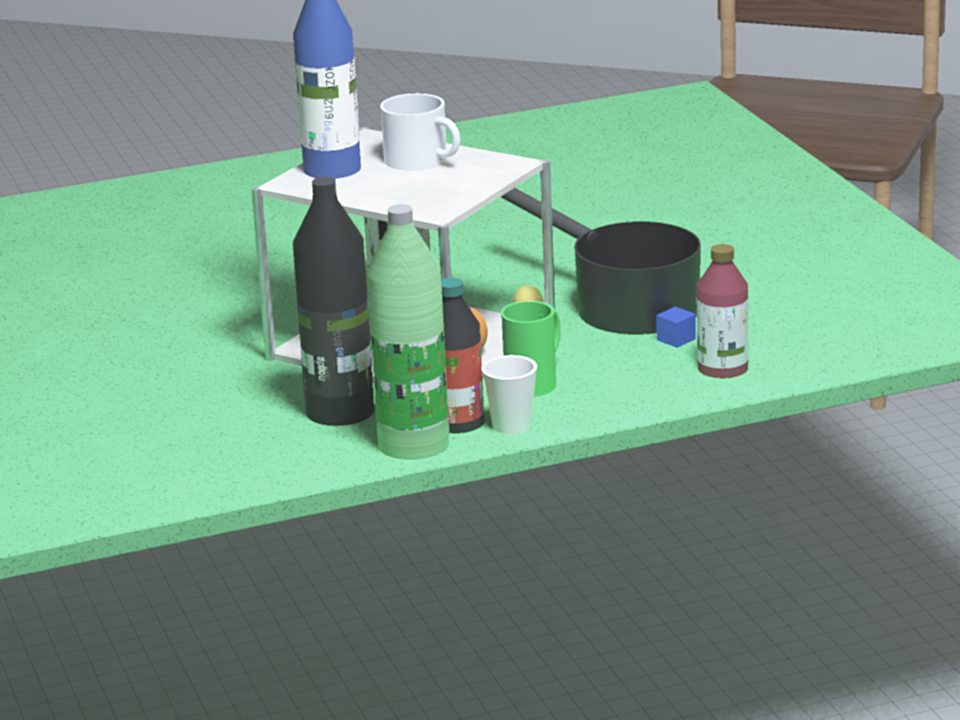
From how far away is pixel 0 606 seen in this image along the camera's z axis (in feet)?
14.021

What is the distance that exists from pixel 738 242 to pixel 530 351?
1.876ft

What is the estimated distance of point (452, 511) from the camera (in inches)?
177.05

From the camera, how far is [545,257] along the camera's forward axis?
11.645 ft

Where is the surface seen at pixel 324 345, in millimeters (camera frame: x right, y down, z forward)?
(-192, -18, 3320)

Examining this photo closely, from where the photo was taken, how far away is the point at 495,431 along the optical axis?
10.936 ft

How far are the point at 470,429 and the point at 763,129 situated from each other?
1.129 meters

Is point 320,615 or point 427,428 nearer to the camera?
point 427,428

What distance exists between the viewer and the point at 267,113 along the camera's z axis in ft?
20.757

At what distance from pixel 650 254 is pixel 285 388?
22.26 inches

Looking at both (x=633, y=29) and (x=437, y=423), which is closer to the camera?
(x=437, y=423)

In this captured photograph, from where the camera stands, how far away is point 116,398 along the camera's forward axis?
346.7cm

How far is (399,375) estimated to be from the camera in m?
3.226

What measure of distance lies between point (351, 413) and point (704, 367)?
460 millimetres

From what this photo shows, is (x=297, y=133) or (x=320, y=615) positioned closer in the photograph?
(x=320, y=615)

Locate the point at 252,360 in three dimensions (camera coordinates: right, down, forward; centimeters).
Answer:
(-30.0, 0.1, 355.4)

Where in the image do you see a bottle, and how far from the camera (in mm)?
[722, 317], 3405 mm

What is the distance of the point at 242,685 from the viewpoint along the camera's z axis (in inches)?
158.56
